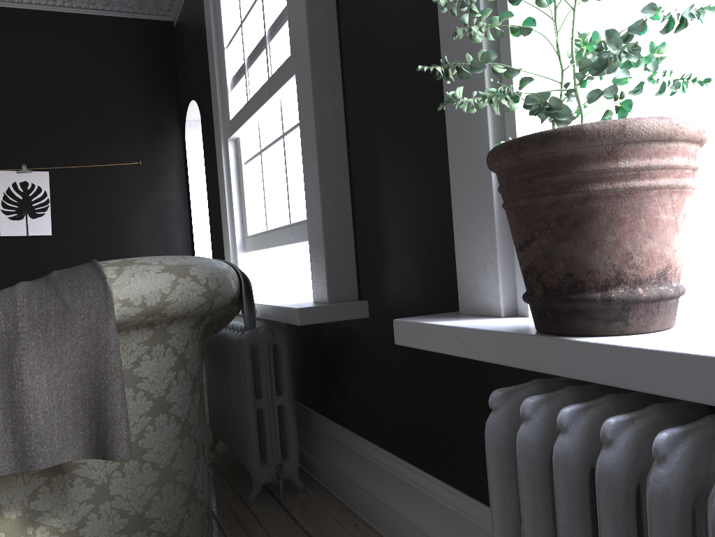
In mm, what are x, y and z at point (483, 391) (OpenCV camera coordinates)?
(363, 317, 1782)

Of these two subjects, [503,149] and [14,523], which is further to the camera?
[14,523]

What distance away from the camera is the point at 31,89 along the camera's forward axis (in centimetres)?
550

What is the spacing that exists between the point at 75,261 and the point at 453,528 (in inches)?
188

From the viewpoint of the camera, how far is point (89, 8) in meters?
5.67

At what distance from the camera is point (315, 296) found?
2.60m

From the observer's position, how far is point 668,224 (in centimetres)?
100

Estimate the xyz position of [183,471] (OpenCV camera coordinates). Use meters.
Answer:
(-0.61, 0.67, 2.16)

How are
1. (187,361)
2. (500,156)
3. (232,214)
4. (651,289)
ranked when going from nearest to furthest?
1. (651,289)
2. (500,156)
3. (187,361)
4. (232,214)

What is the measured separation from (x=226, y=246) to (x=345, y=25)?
197 cm

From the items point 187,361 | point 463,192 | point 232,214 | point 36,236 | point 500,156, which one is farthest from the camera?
point 36,236

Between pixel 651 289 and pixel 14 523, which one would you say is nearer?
pixel 651 289

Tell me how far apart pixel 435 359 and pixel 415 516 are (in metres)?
0.60

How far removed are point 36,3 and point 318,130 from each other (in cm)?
447

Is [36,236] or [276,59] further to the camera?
[36,236]

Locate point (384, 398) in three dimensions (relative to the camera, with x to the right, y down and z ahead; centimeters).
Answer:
(10, 45, 239)

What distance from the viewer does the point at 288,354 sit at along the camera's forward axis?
9.58 feet

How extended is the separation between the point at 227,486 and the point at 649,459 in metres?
2.58

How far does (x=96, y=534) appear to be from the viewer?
193 cm

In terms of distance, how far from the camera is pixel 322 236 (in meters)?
2.46

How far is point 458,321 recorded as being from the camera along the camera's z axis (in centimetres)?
143

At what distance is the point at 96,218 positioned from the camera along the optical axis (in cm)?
571

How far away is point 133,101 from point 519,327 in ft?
18.1
